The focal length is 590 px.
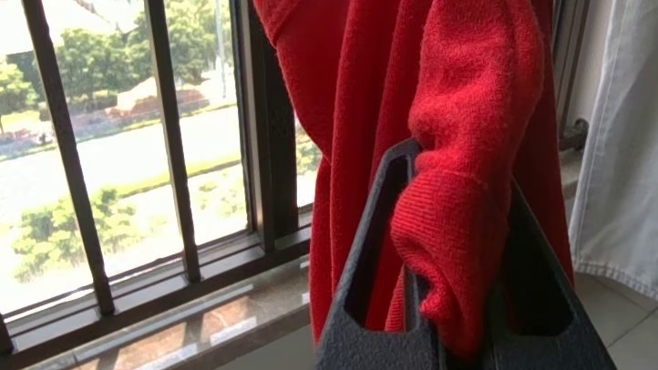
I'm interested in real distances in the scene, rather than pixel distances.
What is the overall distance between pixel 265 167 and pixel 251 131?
6.0cm

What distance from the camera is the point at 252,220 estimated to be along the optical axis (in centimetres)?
103.9

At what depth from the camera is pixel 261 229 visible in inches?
39.84

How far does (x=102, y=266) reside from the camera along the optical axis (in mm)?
856

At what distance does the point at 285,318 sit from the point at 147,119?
1.226 ft

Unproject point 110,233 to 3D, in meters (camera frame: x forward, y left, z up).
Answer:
(0.891, 0.313, -0.070)

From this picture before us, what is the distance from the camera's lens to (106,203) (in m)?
0.88

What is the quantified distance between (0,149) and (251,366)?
1.576 feet

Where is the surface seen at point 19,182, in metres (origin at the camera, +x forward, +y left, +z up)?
(0.808, 0.398, 0.003)

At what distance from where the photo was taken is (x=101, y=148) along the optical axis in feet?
2.79

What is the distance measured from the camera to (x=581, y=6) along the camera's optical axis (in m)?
1.17

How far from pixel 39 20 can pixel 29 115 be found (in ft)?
0.39

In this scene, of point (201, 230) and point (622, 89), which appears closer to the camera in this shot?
point (622, 89)

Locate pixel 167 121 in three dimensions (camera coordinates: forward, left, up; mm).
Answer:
(862, 226, 89)

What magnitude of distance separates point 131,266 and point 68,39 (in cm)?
34.5

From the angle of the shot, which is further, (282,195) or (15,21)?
(282,195)

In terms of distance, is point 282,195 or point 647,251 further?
point 282,195

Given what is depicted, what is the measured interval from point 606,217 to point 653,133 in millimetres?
127

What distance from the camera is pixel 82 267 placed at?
35.04 inches

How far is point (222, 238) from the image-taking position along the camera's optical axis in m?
1.02

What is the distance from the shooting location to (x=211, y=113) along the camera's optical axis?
3.051 feet
